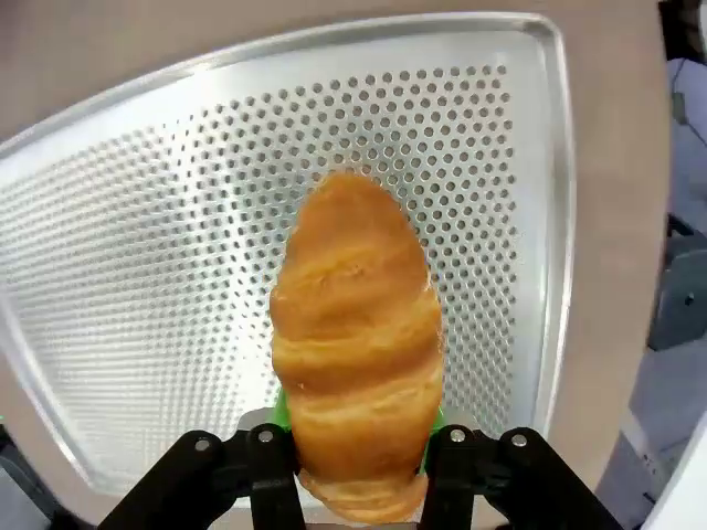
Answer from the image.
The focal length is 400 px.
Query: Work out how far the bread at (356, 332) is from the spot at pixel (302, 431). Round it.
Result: My estimate is 3cm.
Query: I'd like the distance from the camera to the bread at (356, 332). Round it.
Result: 10cm from the camera.
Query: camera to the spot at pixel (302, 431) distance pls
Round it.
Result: Looks like 10cm.
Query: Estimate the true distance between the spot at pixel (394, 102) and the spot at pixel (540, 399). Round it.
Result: Roughly 21cm in a straight line.
